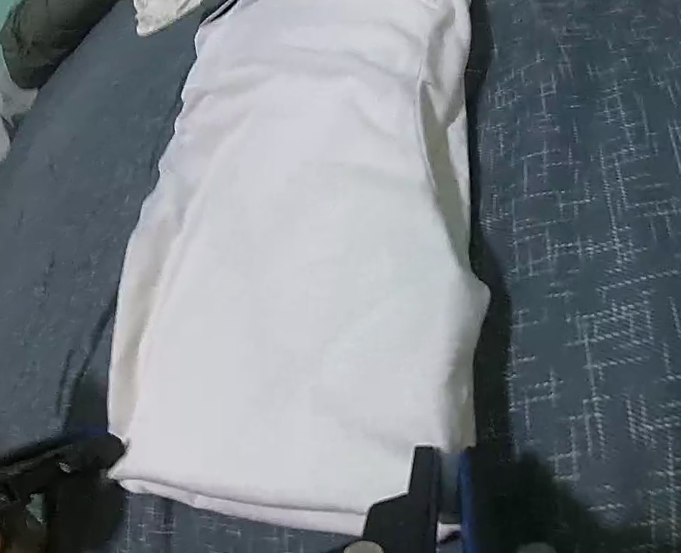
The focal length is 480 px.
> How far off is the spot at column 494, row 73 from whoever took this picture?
0.205m
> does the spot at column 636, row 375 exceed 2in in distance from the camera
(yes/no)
Yes
